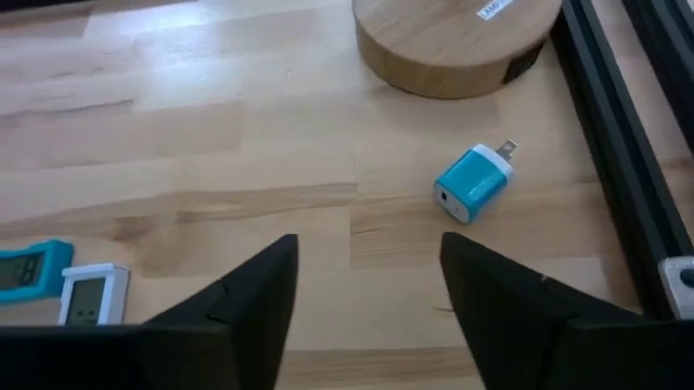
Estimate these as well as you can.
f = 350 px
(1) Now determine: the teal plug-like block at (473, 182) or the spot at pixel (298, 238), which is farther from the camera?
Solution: spot at pixel (298, 238)
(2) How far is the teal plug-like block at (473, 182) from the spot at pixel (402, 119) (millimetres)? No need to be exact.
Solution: 74
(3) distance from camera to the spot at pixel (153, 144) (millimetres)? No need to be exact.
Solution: 265
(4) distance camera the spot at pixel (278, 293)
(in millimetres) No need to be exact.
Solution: 82
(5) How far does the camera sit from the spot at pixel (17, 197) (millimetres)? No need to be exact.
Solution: 265
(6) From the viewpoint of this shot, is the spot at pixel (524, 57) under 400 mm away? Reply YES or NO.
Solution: YES
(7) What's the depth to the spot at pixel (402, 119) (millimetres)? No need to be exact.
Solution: 243
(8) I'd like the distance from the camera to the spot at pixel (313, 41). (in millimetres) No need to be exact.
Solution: 277
